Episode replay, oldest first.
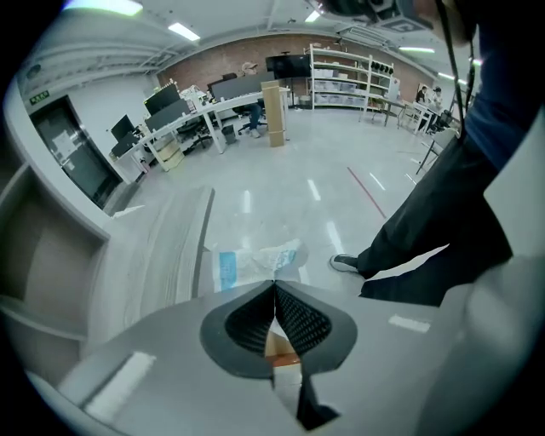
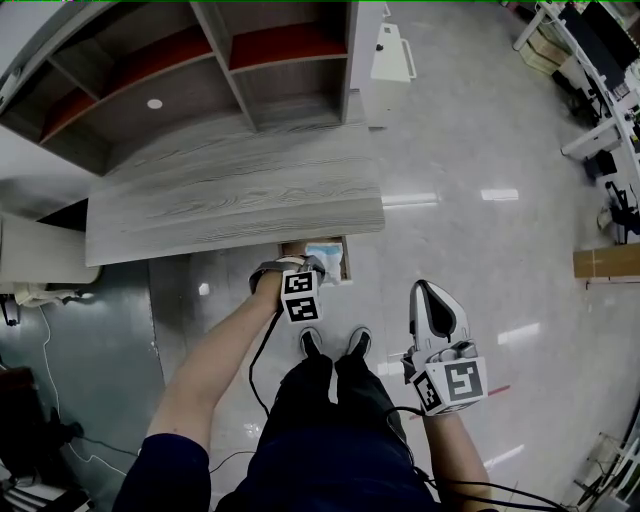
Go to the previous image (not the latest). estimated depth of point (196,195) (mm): 196
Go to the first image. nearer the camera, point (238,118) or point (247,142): point (247,142)
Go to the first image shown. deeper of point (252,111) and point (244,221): point (252,111)
